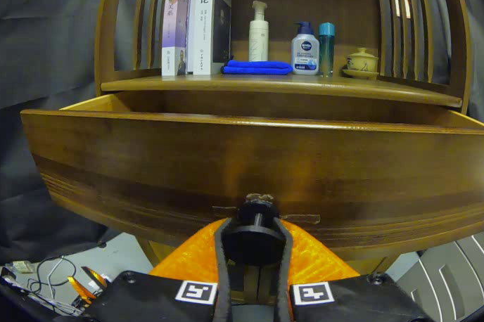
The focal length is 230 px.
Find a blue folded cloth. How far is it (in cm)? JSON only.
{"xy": [257, 68], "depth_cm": 43.1}
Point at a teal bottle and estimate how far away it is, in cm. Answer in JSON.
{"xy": [326, 48], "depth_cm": 46.1}
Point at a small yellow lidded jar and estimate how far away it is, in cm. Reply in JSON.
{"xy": [361, 61], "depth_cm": 46.1}
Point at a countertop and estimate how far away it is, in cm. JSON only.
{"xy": [402, 91], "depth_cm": 24.6}
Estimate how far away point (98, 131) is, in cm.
14.6
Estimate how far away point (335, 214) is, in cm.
15.3
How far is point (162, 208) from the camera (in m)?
0.164
